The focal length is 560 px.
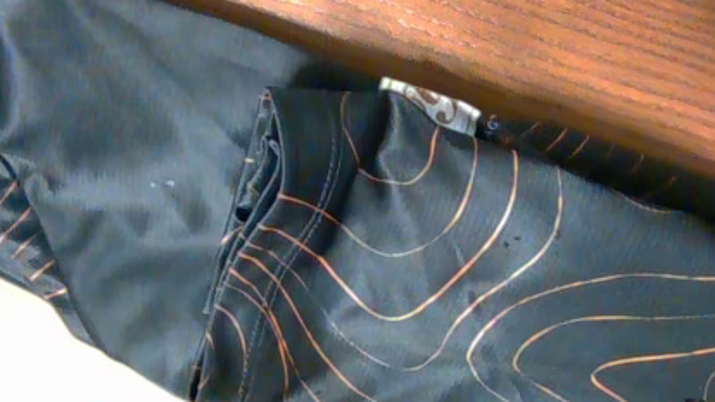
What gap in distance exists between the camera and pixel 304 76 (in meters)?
0.210

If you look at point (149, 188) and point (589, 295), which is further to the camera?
point (149, 188)

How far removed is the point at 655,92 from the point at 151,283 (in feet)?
0.662

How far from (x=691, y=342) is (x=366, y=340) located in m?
0.117

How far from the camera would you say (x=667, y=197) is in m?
0.198

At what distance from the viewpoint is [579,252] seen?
0.185m

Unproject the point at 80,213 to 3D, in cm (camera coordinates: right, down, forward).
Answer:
(-10.8, 0.5, 22.5)

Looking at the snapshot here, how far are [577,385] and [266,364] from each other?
118mm

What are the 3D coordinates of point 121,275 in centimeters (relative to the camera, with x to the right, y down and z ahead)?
(-9.3, 3.0, 22.6)

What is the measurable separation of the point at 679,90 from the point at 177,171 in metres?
0.183

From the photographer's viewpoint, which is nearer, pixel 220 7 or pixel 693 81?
pixel 693 81

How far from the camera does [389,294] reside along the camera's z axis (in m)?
0.209

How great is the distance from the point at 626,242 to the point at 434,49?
3.67 inches

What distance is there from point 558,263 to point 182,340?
0.489 feet

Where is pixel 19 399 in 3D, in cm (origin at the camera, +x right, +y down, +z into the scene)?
(-16.2, 9.6, 27.0)

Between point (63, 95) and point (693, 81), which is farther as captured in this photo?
point (63, 95)

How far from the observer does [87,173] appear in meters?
0.218

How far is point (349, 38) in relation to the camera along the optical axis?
0.204 meters

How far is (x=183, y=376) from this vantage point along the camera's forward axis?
22.4 centimetres

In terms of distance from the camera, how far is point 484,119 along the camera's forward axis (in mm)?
201

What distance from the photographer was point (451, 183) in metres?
0.193
